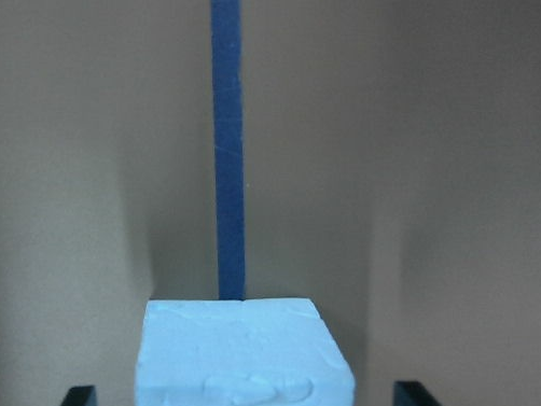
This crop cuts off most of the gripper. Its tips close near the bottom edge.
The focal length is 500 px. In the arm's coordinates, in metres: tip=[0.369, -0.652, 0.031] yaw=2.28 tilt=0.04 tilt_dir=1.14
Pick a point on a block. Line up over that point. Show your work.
Block: at (244, 382)
Where the gripper would land: (241, 395)
Offset right in the image ≈ -0.002 m
Offset up in the image ≈ 0.020 m
Image right, in the arm's axes = (cos(yaw), sin(yaw)) = (cos(2.28), sin(2.28)) = (-0.651, 0.759)
Image up, in the arm's axes = (-sin(yaw), cos(yaw)) = (-0.759, -0.651)
Move = offset right * image right + offset up * image up = -0.002 * (-0.651, 0.759) + 0.020 * (-0.759, -0.651) = (-0.014, -0.015) m
Goal = tip + move = (0.369, -0.652) + (-0.014, -0.015) = (0.355, -0.667) m
Distance to move = sqrt((-0.014)^2 + (-0.015)^2) = 0.021 m
Lined up to begin with (within 0.02 m)? 0.021 >= 0.02, so no
